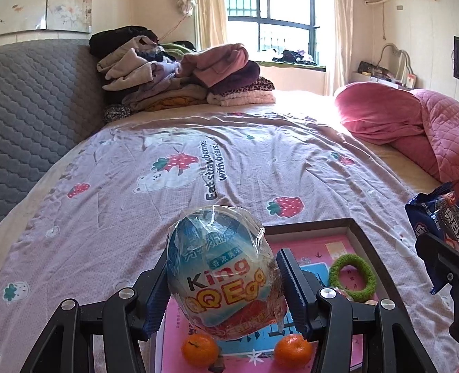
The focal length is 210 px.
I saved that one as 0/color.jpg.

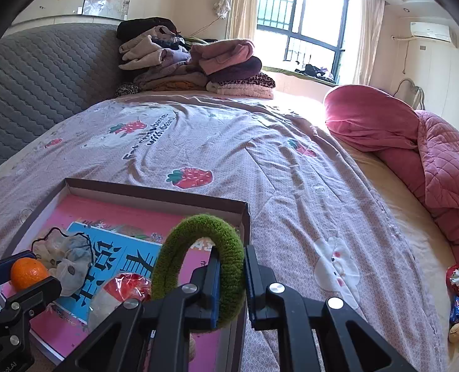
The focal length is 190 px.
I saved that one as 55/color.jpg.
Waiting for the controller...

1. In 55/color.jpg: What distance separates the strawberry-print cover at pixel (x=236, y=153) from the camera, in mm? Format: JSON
{"answer_mm": 376}
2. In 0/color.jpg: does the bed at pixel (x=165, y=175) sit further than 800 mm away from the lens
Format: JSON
{"answer": false}
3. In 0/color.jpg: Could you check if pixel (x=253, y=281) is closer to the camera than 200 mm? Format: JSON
{"answer": true}
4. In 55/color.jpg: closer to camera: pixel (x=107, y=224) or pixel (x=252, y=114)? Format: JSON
{"answer": "pixel (x=107, y=224)"}
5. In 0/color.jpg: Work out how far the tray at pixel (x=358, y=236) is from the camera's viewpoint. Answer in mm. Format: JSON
{"answer_mm": 292}
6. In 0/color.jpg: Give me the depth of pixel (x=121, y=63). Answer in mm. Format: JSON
{"answer_mm": 905}
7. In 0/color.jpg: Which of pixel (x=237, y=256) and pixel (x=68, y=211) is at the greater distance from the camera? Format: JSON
{"answer": "pixel (x=68, y=211)"}
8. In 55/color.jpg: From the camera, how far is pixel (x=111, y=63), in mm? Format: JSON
{"answer_mm": 858}
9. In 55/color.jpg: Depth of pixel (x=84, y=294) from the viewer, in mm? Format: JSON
{"answer_mm": 125}
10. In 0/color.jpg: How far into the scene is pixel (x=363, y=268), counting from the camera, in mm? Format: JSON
{"answer_mm": 237}
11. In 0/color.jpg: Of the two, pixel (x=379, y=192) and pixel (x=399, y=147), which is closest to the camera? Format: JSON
{"answer": "pixel (x=379, y=192)"}
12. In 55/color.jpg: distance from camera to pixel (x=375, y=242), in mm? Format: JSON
{"answer_mm": 215}
